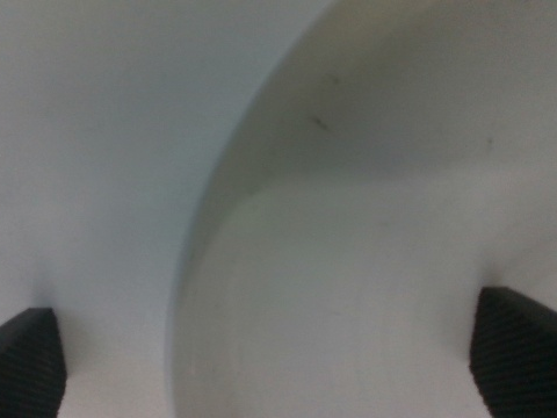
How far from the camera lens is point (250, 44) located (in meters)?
0.104

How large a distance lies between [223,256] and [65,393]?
4.1cm

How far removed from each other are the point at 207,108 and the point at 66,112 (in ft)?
0.092

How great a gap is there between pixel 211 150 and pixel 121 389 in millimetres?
60

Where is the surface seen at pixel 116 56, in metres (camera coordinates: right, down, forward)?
(-0.032, -0.030, 0.102)

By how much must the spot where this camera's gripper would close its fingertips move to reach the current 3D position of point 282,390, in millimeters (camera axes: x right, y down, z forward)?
(4, 14, 5)

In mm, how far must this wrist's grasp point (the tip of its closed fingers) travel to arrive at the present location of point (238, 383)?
14

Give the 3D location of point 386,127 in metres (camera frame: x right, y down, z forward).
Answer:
(0.023, -0.017, 0.113)

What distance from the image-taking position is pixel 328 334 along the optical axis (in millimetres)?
121

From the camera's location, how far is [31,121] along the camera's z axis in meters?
0.103

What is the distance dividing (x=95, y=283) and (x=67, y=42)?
0.051 meters

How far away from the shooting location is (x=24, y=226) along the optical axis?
10.8cm

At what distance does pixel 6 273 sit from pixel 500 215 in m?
0.108

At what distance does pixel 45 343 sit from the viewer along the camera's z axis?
94 mm

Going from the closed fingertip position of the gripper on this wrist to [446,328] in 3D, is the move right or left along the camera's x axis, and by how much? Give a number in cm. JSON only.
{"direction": "right", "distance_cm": 3.7}

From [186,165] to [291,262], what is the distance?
31 mm

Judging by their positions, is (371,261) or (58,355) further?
(371,261)

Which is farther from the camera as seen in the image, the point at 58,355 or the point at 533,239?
the point at 533,239

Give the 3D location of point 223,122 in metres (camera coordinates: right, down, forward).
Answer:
(-0.011, -0.018, 0.107)

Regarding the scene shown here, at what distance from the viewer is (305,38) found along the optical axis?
105 millimetres

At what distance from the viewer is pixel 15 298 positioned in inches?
4.50

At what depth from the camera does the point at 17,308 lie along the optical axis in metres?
0.113

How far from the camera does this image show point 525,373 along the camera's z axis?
8.2 cm

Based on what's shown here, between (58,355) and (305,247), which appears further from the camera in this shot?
(305,247)
